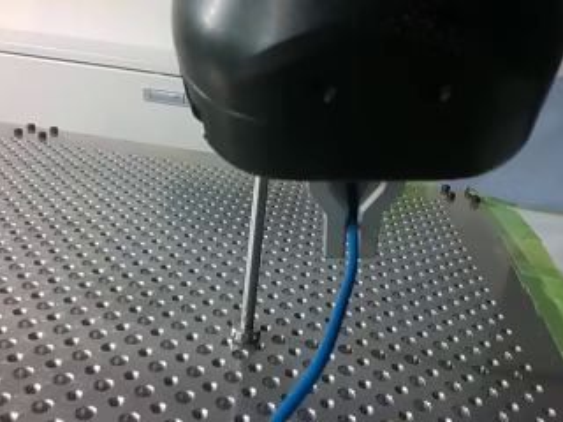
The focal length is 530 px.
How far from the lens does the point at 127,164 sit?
60.7cm

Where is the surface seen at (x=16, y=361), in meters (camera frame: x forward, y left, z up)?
(0.281, 0.136, -0.077)

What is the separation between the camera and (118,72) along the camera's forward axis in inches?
44.76

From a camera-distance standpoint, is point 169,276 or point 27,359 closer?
point 27,359

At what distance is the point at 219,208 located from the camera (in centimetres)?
51.3

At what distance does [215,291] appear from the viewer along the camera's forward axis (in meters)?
0.370

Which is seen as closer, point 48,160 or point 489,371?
point 489,371

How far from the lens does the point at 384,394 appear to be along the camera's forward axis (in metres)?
0.278

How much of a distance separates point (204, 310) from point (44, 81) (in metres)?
0.992

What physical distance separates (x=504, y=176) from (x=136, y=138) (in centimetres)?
75.8

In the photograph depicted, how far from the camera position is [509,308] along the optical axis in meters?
0.386

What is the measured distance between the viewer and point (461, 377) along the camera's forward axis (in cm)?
30.3

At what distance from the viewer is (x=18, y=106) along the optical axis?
1184mm

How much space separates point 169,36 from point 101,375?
3.943 feet

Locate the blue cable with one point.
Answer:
(331, 334)

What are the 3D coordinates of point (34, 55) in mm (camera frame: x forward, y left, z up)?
(1152, 511, 322)

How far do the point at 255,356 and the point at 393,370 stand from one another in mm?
78

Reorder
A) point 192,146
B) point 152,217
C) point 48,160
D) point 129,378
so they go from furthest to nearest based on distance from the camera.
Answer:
point 192,146
point 48,160
point 152,217
point 129,378
